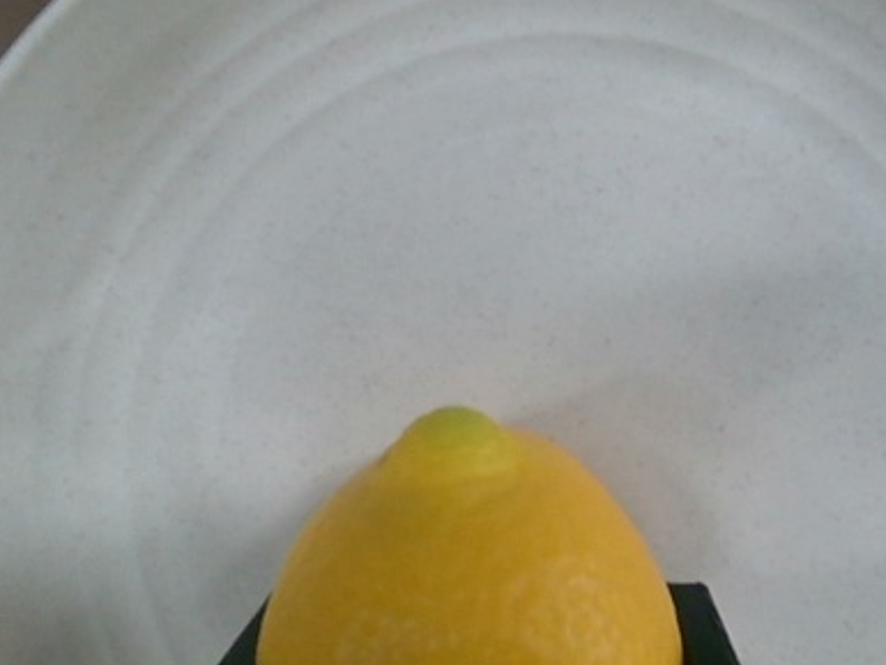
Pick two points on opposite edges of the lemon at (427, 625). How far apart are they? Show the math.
Real span ≈ 5.6 cm
Endpoints: (263, 625), (675, 625)
Span in pixels = 675 − 263 = 412 px
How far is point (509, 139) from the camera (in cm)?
16.4
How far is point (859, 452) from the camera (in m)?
0.167
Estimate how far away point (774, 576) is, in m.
0.169
